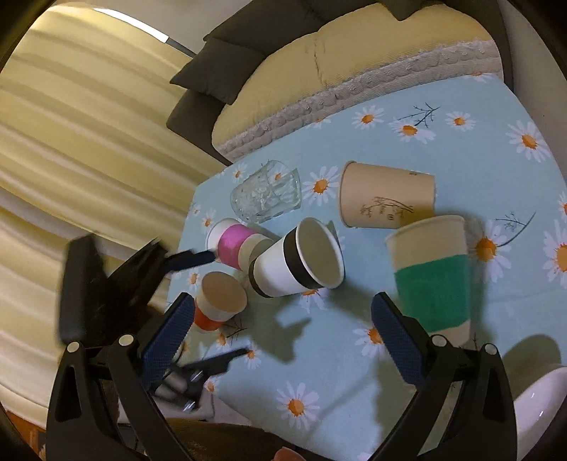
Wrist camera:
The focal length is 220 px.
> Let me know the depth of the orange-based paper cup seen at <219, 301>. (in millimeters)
The depth is 280 millimeters.
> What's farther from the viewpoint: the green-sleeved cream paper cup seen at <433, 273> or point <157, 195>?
Point <157, 195> sits farther back.
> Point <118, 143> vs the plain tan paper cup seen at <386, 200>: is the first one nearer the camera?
No
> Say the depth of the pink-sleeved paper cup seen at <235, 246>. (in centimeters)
It's roughly 28.5 centimeters from the lens.
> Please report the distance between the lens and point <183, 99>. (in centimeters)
Estimated at 77.7 centimeters.
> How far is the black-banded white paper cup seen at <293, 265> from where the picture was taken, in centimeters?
The depth is 19.8 centimeters.
